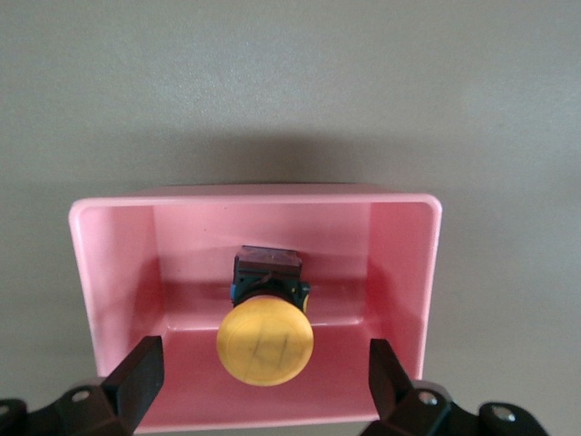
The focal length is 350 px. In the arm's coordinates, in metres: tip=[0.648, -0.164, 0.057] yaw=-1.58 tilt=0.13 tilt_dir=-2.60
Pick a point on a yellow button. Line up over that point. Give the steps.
Yellow button: at (264, 343)
Where the gripper would land: (269, 347)
Gap right in the picture ≈ -0.001 m
Gap up in the picture ≈ 0.016 m
Picture right, in the arm's axes = (cos(yaw), sin(yaw)) = (cos(-1.58), sin(-1.58)) = (-0.009, -1.000)
Picture up, in the arm's axes = (-sin(yaw), cos(yaw)) = (1.000, -0.009)
Move = gap right × picture right + gap up × picture up = -0.001 × (-0.009, -1.000) + 0.016 × (1.000, -0.009) = (0.016, 0.001) m
Goal = tip + move = (0.648, -0.164) + (0.016, 0.001) = (0.664, -0.163) m
Distance to move = √(0.016² + 0.001²) = 0.016 m
Already lined up (within 0.02 m)? 0.016 < 0.02, so yes
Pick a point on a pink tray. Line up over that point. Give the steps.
Pink tray: at (113, 272)
Where the gripper would land: (269, 347)
Gap right in the picture ≈ -0.067 m
Gap up in the picture ≈ 0.038 m
Picture right, in the arm's axes = (cos(yaw), sin(yaw)) = (cos(-1.58), sin(-1.58)) = (-0.009, -1.000)
Picture up, in the arm's axes = (-sin(yaw), cos(yaw)) = (1.000, -0.009)
Move = gap right × picture right + gap up × picture up = -0.067 × (-0.009, -1.000) + 0.038 × (1.000, -0.009) = (0.039, 0.067) m
Goal = tip + move = (0.648, -0.164) + (0.039, 0.067) = (0.687, -0.097) m
Distance to move = √(0.039² + 0.067²) = 0.078 m
Already lined up (within 0.02 m)? 0.078 ≥ 0.02, so no
